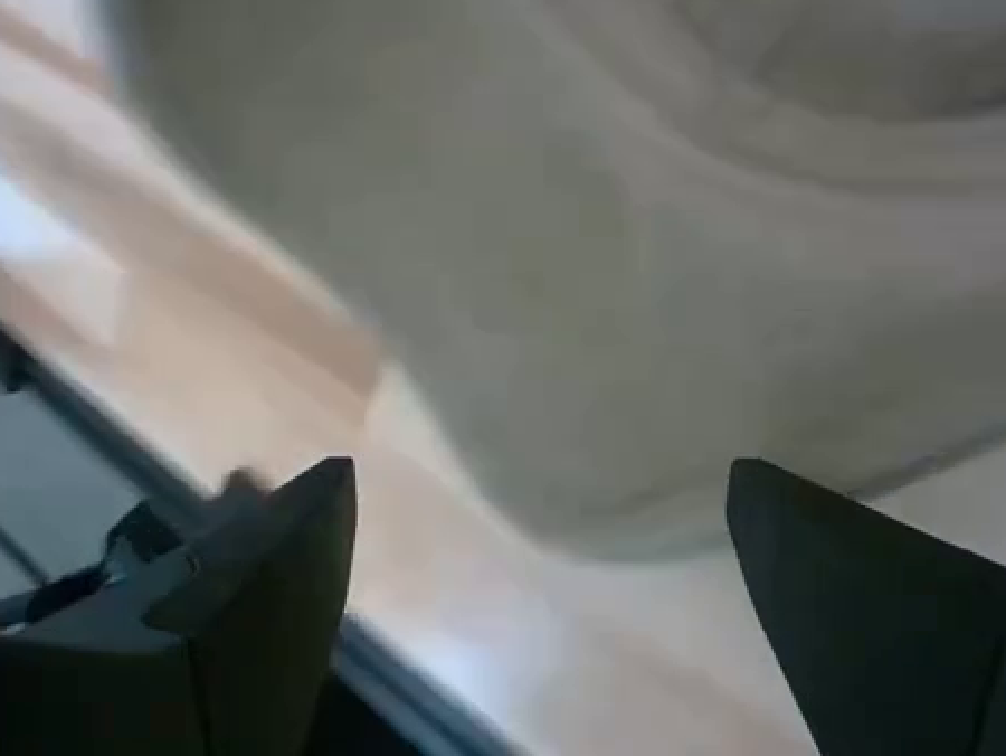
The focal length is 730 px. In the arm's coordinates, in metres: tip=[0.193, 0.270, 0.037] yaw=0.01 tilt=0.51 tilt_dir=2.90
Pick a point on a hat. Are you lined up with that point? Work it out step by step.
Hat: at (653, 218)
Where the gripper would land: (645, 392)
Gap right in the picture ≈ -0.001 m
Gap up in the picture ≈ 0.036 m
Picture right, in the arm's axes = (cos(yaw), sin(yaw)) = (cos(0.01), sin(0.01)) = (1.000, 0.010)
Picture up, in the arm's axes = (-sin(yaw), cos(yaw)) = (-0.010, 1.000)
Move = gap right × picture right + gap up × picture up = -0.001 × (1.000, 0.010) + 0.036 × (-0.010, 1.000) = (-0.001, 0.036) m
Goal = tip + move = (0.193, 0.270) + (-0.001, 0.036) = (0.192, 0.306) m
Length of the move = √((-0.001)² + 0.036²) = 0.036 m
Lined up (within 0.02 m)? 0.036 ≥ 0.02, so no
